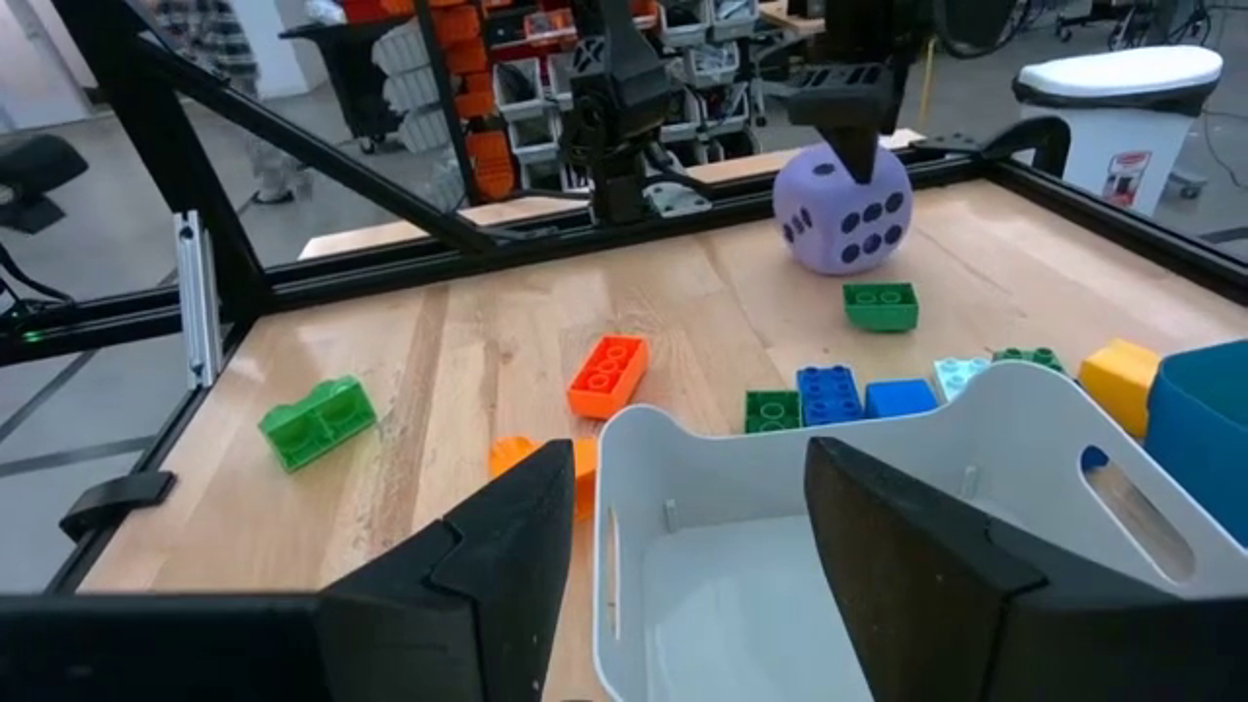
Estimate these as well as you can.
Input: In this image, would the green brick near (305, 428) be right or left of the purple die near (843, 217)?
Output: left
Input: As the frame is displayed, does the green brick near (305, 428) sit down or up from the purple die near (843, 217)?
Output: down
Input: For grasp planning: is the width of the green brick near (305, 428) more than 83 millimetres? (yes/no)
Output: No
